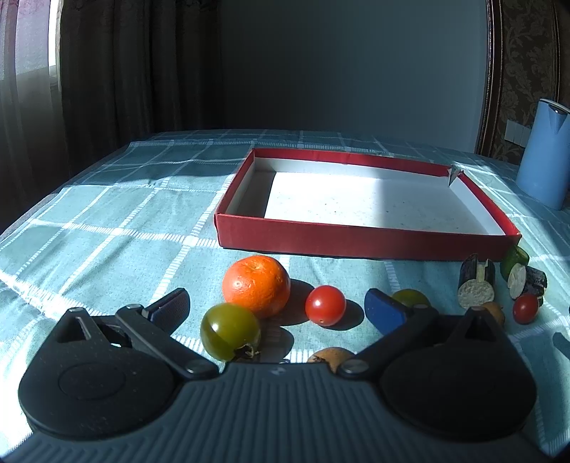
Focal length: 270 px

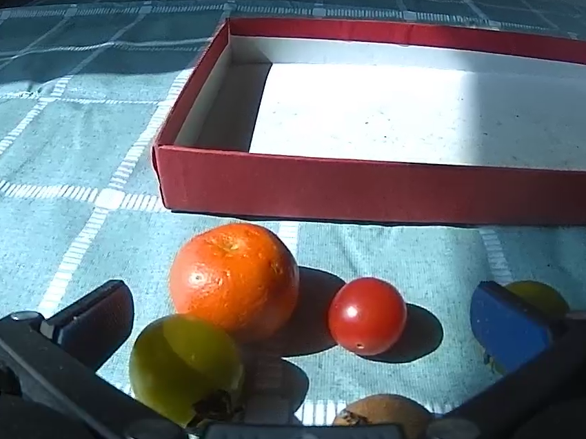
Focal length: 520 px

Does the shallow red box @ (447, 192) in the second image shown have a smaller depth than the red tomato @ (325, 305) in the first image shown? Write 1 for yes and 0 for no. 0
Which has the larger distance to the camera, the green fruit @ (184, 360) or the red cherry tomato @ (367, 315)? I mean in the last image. The red cherry tomato
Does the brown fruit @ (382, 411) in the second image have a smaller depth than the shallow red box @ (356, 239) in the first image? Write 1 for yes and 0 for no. 1
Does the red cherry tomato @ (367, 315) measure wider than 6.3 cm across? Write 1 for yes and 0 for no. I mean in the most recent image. 0
